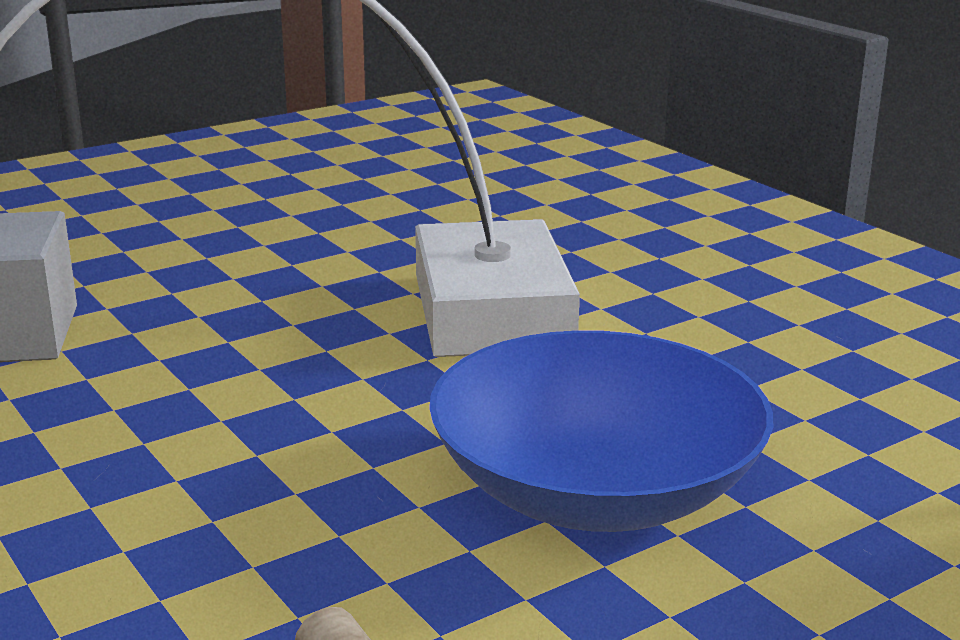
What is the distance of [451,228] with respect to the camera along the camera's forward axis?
2.719 ft

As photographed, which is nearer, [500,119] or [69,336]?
[69,336]

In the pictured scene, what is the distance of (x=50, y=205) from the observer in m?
0.97

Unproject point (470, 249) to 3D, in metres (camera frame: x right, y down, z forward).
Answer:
(-0.006, -0.042, 0.797)

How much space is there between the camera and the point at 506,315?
2.433ft

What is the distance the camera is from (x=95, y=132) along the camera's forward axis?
361.9cm

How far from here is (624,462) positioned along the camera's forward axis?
0.64 meters

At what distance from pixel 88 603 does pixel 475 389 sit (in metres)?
0.21

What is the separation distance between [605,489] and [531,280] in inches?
6.84

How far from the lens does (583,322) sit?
79.2 centimetres

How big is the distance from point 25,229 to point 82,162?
0.33 metres

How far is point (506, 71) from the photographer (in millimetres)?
4237

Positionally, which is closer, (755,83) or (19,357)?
(19,357)

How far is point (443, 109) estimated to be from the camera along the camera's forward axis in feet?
2.55

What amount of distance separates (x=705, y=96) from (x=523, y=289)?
1947 mm

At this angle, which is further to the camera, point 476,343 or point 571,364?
point 476,343

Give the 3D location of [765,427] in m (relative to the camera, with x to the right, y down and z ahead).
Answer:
(0.127, 0.048, 0.590)
